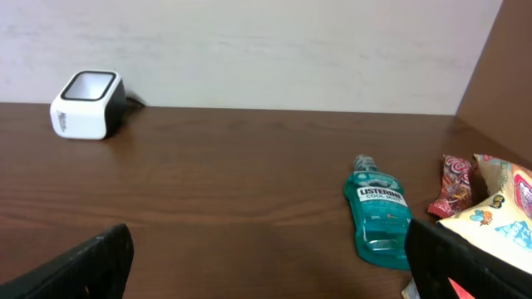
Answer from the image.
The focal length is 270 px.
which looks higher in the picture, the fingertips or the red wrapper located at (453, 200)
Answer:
The red wrapper located at (453, 200).
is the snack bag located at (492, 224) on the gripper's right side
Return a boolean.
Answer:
True
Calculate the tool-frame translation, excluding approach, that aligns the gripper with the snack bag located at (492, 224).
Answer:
Right by 22.9 cm, then down by 11.0 cm.
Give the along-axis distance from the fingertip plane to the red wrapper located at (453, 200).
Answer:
Roughly 21.7 cm.
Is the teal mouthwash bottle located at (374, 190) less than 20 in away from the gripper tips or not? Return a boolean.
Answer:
True
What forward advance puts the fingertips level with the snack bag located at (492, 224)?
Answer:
Roughly 14.2 cm.
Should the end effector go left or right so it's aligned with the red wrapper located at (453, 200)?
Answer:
Right.
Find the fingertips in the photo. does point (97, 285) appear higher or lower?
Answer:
Lower.
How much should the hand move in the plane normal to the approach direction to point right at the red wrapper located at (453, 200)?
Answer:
Right by 24.5 cm, then down by 13.4 cm.
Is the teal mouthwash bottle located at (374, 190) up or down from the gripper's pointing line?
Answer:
Down.
